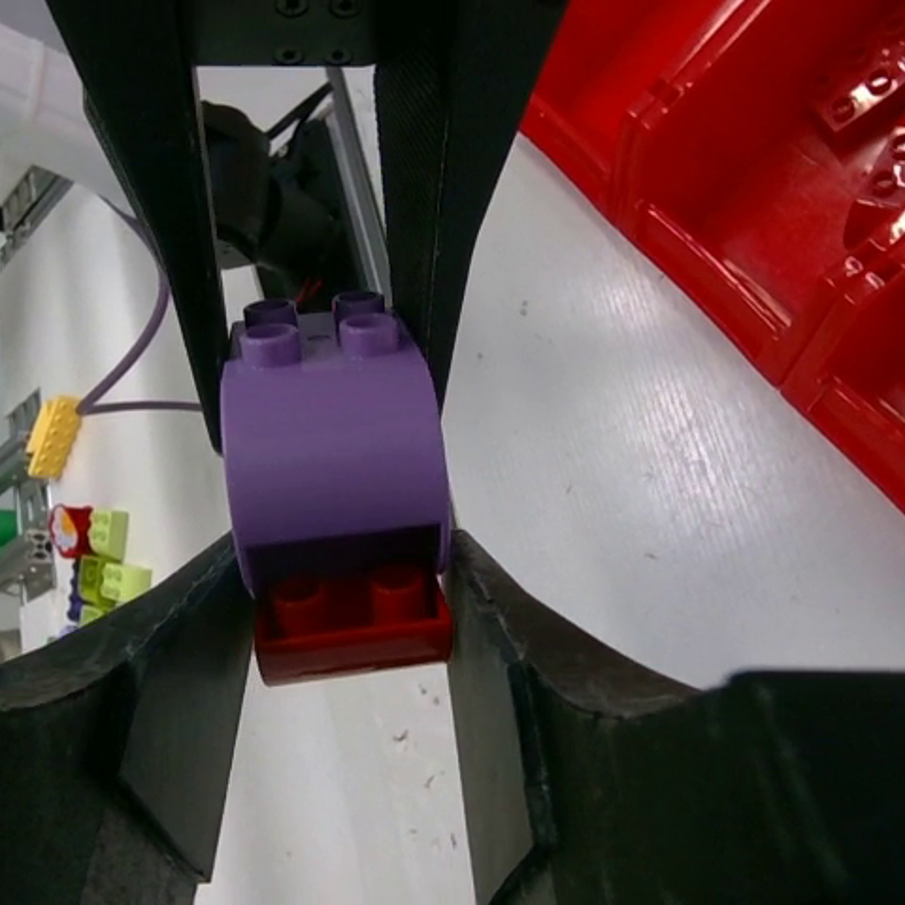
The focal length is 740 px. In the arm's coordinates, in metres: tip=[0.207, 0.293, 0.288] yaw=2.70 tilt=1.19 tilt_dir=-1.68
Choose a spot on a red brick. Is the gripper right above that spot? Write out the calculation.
Red brick: at (351, 638)
Where the gripper would land: (731, 568)
Offset right in the picture ≈ 0.018 m (measured parallel to the ground, though from here the point appears left of the landing spot)
Offset up in the picture ≈ -0.018 m
Picture right, in the arm's axes = (cos(yaw), sin(yaw)) = (cos(2.70), sin(2.70)) = (-0.904, 0.427)
Picture up, in the arm's axes = (-sin(yaw), cos(yaw)) = (-0.427, -0.904)
Move = offset right · picture right + offset up · picture up = 0.018 · (-0.904, 0.427) + (-0.018) · (-0.427, -0.904) = (-0.009, 0.024) m
New position = tip + move = (0.207, 0.293) + (-0.009, 0.024) = (0.198, 0.317) m
Length of the move = √((-0.009)² + 0.024²) = 0.026 m
Lined up (within 0.02 m)? 0.026 ≥ 0.02, so no
